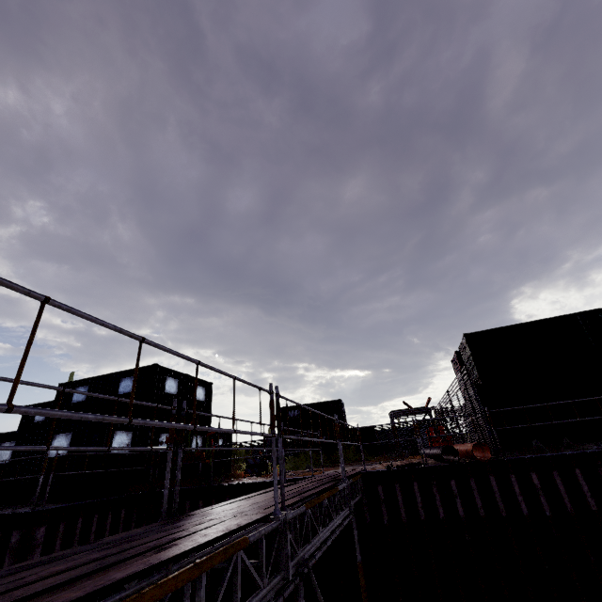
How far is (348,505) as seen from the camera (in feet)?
21.4

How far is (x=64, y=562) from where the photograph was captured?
2.05m

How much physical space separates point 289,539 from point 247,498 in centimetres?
211

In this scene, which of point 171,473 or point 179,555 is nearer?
point 179,555

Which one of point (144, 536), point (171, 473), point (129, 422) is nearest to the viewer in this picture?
point (129, 422)

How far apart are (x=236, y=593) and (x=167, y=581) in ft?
2.97

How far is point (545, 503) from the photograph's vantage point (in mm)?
7609

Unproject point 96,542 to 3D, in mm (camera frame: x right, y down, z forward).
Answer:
(-1825, 2153, 2686)

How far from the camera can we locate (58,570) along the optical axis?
6.02 feet

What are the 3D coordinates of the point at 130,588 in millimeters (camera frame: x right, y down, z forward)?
(-1710, 2879, 3016)

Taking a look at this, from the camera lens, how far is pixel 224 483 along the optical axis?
11625 mm

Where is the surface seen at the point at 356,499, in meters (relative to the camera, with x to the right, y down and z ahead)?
(1.36, 4.91, 7.46)

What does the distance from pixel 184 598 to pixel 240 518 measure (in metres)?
1.76

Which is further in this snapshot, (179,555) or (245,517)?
(245,517)

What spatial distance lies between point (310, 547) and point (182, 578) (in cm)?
273

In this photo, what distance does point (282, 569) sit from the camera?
121 inches

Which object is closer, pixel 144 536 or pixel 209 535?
pixel 209 535

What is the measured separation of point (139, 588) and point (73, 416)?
2.98 m

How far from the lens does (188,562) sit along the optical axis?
12.4 feet

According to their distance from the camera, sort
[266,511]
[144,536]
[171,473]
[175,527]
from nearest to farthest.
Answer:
[144,536] → [175,527] → [266,511] → [171,473]

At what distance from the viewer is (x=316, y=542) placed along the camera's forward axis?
13.6 feet

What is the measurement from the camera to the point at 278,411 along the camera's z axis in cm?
392

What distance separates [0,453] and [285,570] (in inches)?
584
